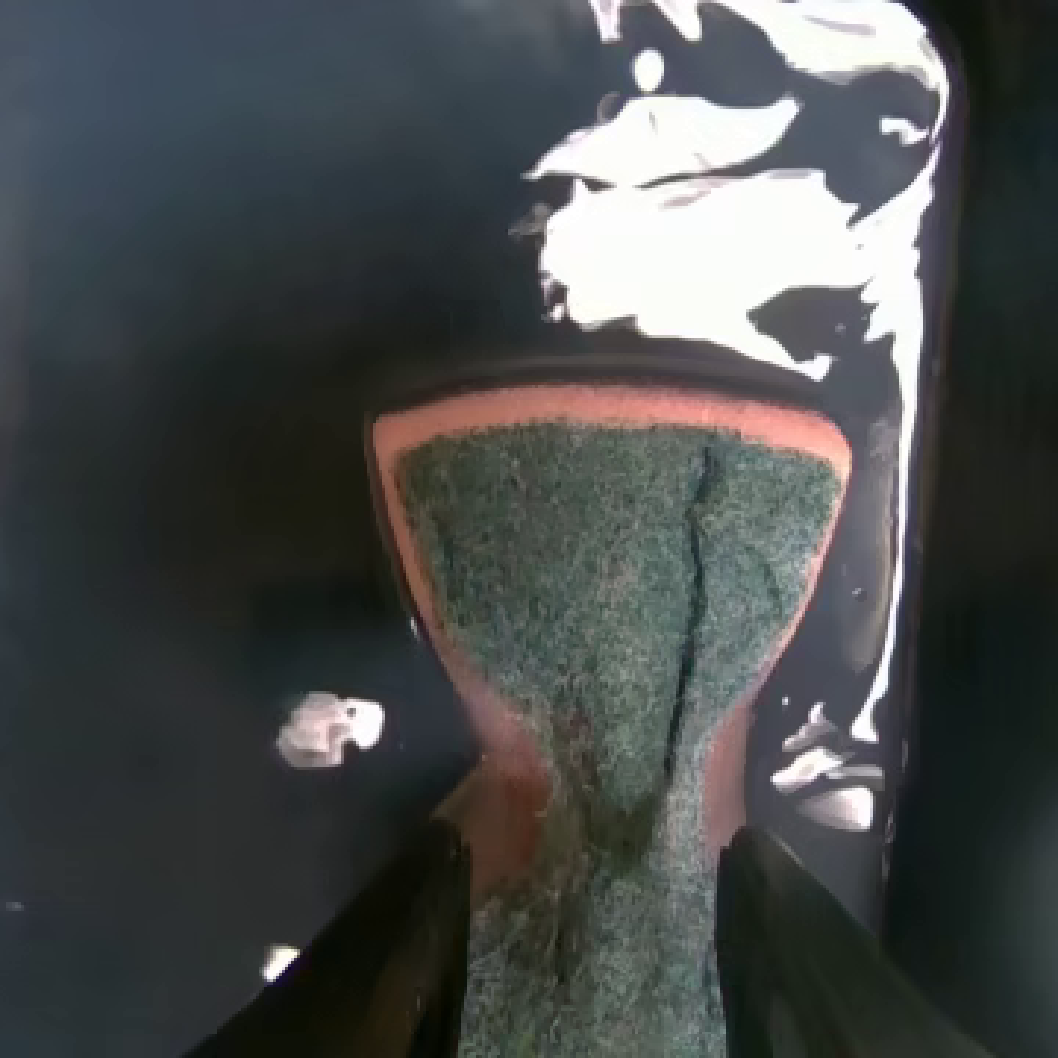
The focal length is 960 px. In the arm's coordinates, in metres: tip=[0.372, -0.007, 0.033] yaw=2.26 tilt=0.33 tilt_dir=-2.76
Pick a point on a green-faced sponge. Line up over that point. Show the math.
Green-faced sponge: pixel (609, 621)
Where the gripper would land: (589, 868)
Offset right in the picture ≈ 0.002 m
Offset up in the picture ≈ 0.026 m
Picture right, in the arm's axes = (cos(yaw), sin(yaw)) = (cos(2.26), sin(2.26)) = (-0.636, 0.772)
Picture up, in the arm's axes = (-sin(yaw), cos(yaw)) = (-0.772, -0.636)
Move = offset right × picture right + offset up × picture up = 0.002 × (-0.636, 0.772) + 0.026 × (-0.772, -0.636) = (-0.021, -0.015) m
New position = tip + move = (0.372, -0.007) + (-0.021, -0.015) = (0.351, -0.022) m
Length of the move = √((-0.021)² + (-0.015)²) = 0.026 m
Lined up to begin with (within 0.02 m)? 0.026 ≥ 0.02, so no
